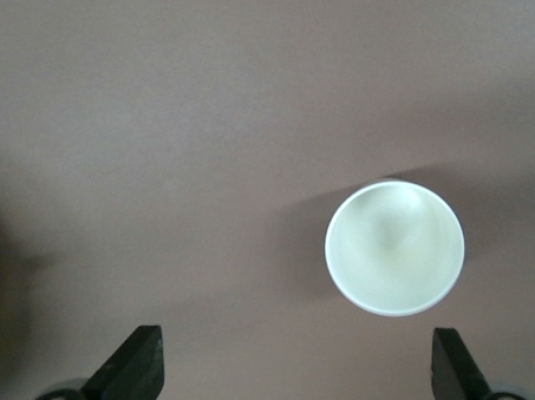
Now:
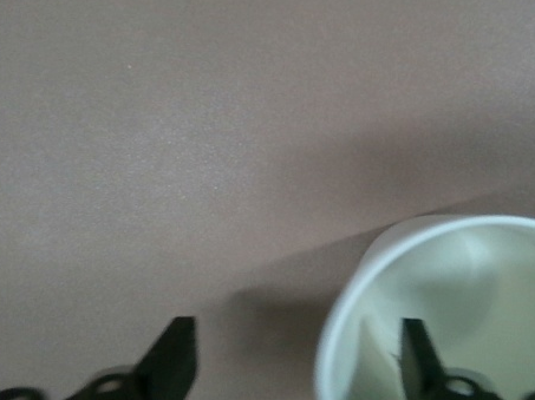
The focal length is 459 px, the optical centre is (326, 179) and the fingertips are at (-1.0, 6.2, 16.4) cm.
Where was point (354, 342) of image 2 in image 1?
[337, 245]
